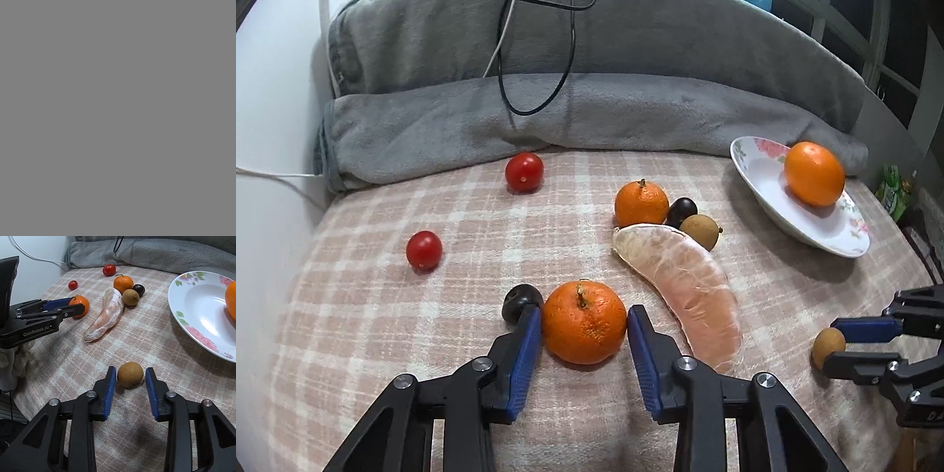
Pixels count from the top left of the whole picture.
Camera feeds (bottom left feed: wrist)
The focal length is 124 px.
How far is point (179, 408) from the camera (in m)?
0.060
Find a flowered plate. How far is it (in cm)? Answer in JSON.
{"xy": [205, 317], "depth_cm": 15.8}
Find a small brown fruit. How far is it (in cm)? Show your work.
Position in the image: (129, 374)
Endpoints: (124, 363), (135, 385)
Span in the image = √((135 − 124)² + (385 − 363)²) = 25 px
Real span ≈ 2.5 cm
Depth = focal length × real span / span in the image = 124 × 2.5 / 25 = 12.4 cm
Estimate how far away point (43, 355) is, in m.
0.176
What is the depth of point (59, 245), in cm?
30.6
